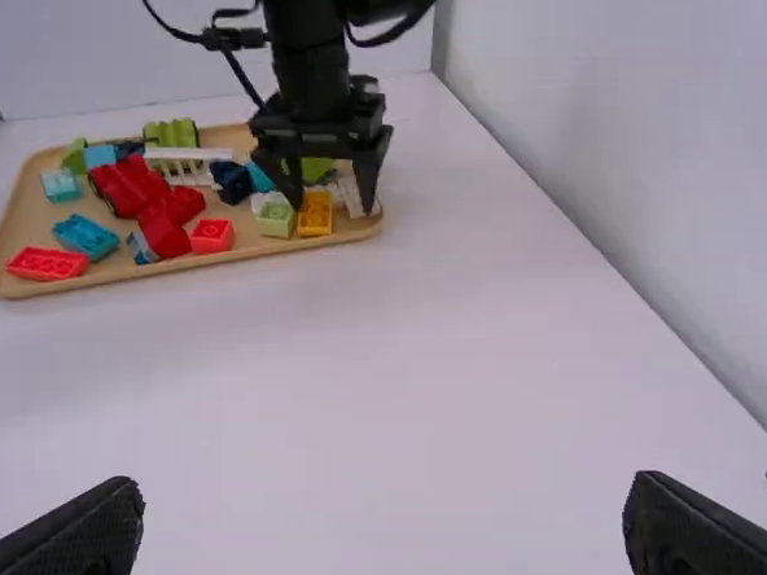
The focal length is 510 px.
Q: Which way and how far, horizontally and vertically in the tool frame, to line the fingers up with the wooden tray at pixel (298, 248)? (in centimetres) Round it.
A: It's 9 centimetres to the left and 8 centimetres down in the gripper's frame.
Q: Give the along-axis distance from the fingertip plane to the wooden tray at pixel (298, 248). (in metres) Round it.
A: Looks like 0.41 metres.
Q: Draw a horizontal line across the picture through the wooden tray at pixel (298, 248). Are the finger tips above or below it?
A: In the picture, the finger tips are below the wooden tray at pixel (298, 248).
